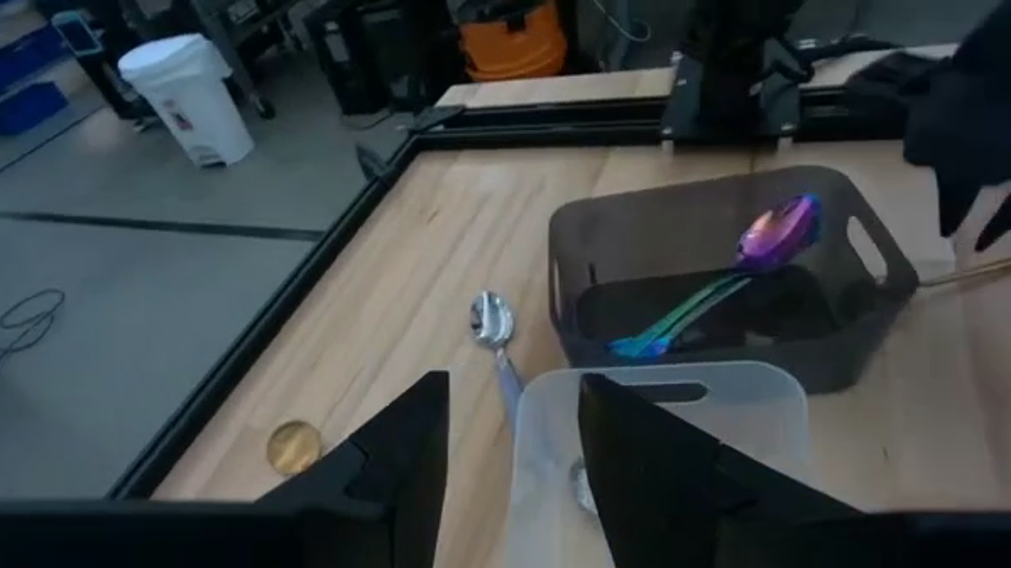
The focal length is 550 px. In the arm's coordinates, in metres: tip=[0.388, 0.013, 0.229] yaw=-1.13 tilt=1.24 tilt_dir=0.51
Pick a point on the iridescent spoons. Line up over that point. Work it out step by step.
Iridescent spoons: pixel (761, 244)
Going straight down, the gripper lands: below the picture
Offset right in the picture ≈ 0.155 m
Offset up in the picture ≈ 0.239 m
Picture right, in the arm's axes = (cos(yaw), sin(yaw)) = (cos(-1.13), sin(-1.13)) = (0.427, -0.904)
Picture up, in the arm's axes = (-sin(yaw), cos(yaw)) = (0.904, 0.427)
Move = offset right × picture right + offset up × picture up = 0.155 × (0.427, -0.904) + 0.239 × (0.904, 0.427) = (0.282, -0.038) m
New position = tip + move = (0.388, 0.013) + (0.282, -0.038) = (0.670, -0.025) m
Length of the move = √(0.282² + (-0.038)²) = 0.285 m
Lined up before moving (within 0.02 m)? 0.285 ≥ 0.02, so no
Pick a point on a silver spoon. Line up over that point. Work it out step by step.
Silver spoon: pixel (491, 322)
Going straight down, the gripper lands: below the picture
Offset right in the picture ≈ -0.040 m
Offset up in the picture ≈ 0.259 m
Picture right, in the arm's axes = (cos(yaw), sin(yaw)) = (cos(-1.13), sin(-1.13)) = (0.427, -0.904)
Picture up, in the arm's axes = (-sin(yaw), cos(yaw)) = (0.904, 0.427)
Move = offset right × picture right + offset up × picture up = -0.040 × (0.427, -0.904) + 0.259 × (0.904, 0.427) = (0.217, 0.147) m
New position = tip + move = (0.388, 0.013) + (0.217, 0.147) = (0.605, 0.160) m
Length of the move = √(0.217² + 0.147²) = 0.262 m
Lined up before moving (within 0.02 m)? 0.262 ≥ 0.02, so no
